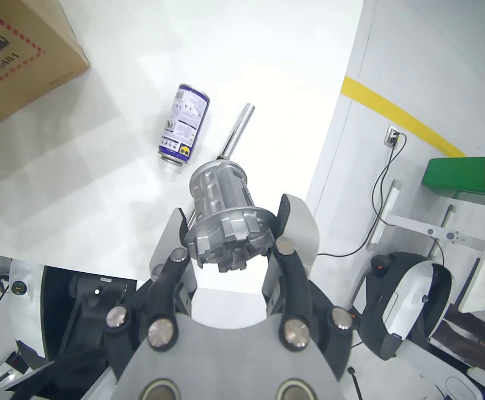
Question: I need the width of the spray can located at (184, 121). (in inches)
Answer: approximately 1.7 in

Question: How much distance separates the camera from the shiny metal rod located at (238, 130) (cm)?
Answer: approximately 29.2 cm

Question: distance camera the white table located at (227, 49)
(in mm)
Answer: approximately 272 mm

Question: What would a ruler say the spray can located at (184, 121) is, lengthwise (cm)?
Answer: approximately 10.1 cm

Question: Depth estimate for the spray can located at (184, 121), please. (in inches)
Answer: approximately 9.5 in

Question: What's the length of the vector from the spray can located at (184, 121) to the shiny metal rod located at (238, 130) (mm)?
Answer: approximately 89 mm

